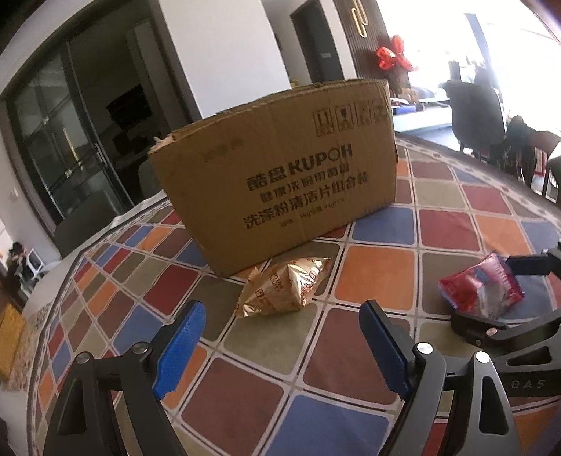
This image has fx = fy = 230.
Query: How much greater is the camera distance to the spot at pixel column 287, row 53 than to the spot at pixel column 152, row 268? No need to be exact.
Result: ~275 cm
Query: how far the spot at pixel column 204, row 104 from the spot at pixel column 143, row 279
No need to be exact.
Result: ~124 cm
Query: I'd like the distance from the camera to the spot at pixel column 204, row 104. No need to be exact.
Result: ~116 cm
